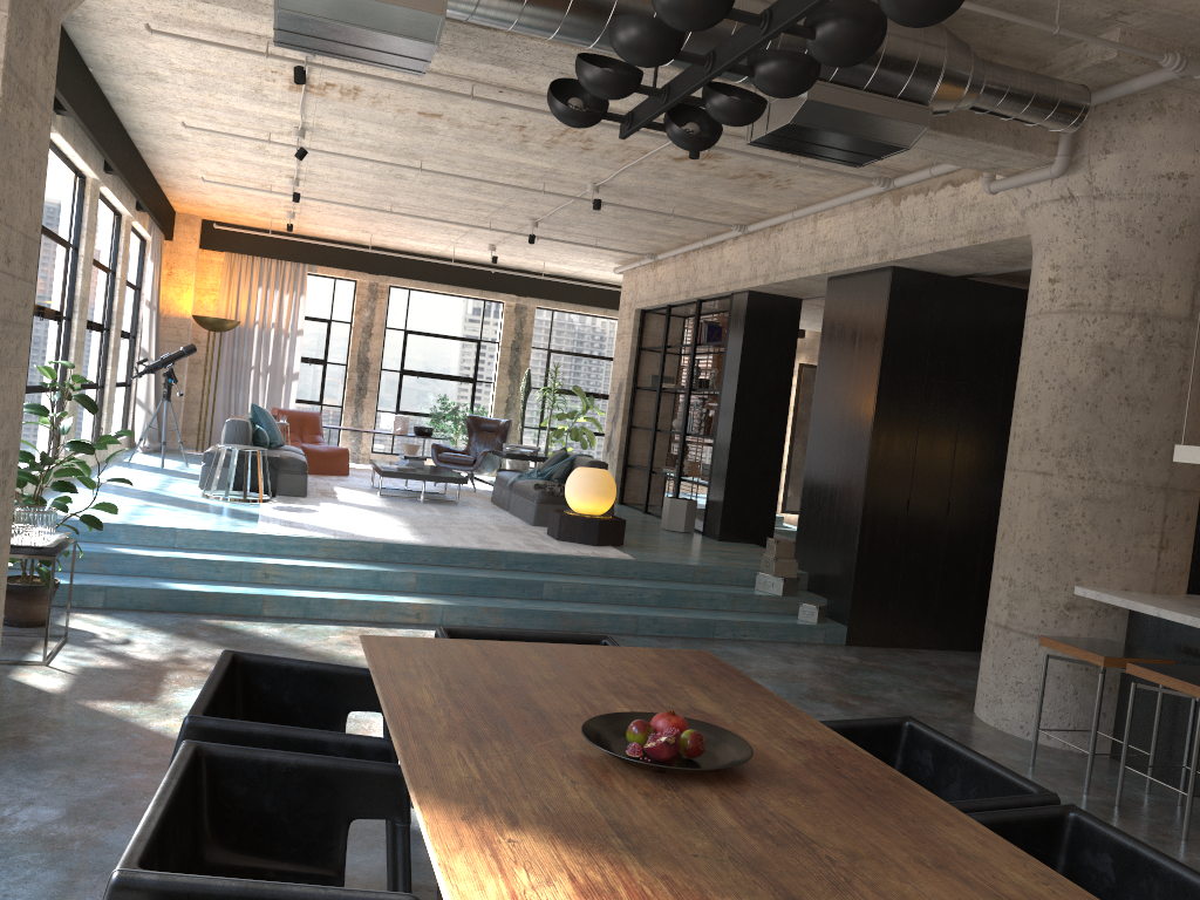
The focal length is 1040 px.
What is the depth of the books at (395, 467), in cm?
1109.9
